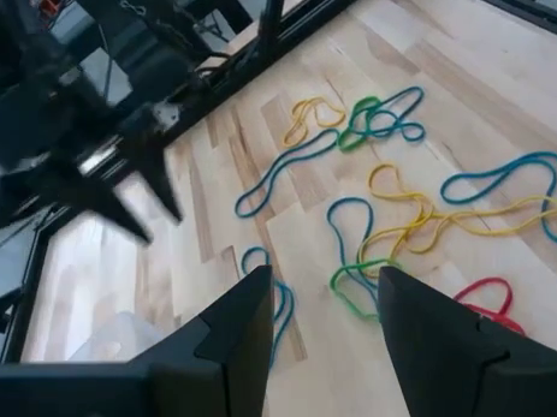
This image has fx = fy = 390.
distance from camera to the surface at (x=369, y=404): 10.1 inches.
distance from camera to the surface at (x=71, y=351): 18.9 inches.
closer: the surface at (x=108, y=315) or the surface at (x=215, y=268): The surface at (x=215, y=268).
